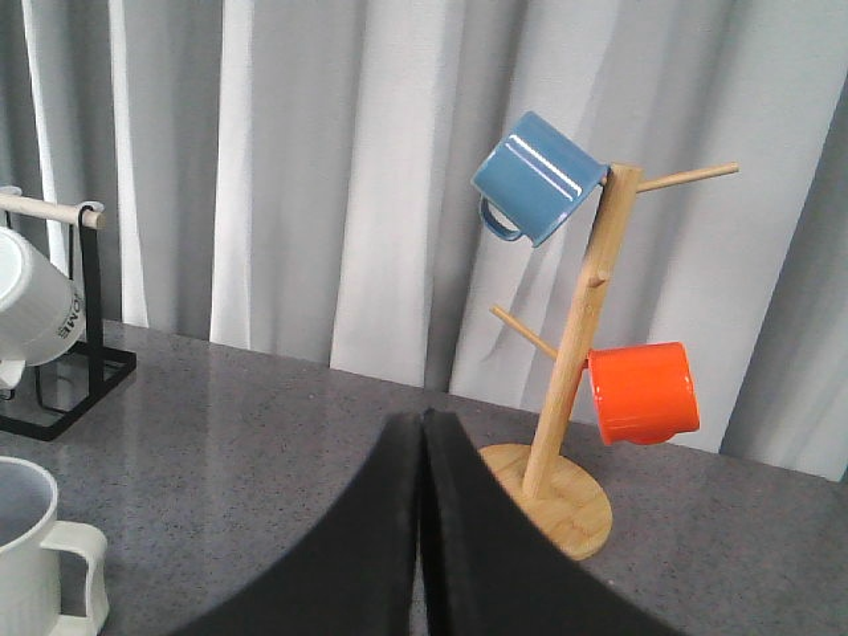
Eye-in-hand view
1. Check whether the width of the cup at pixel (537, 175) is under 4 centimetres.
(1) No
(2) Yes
1
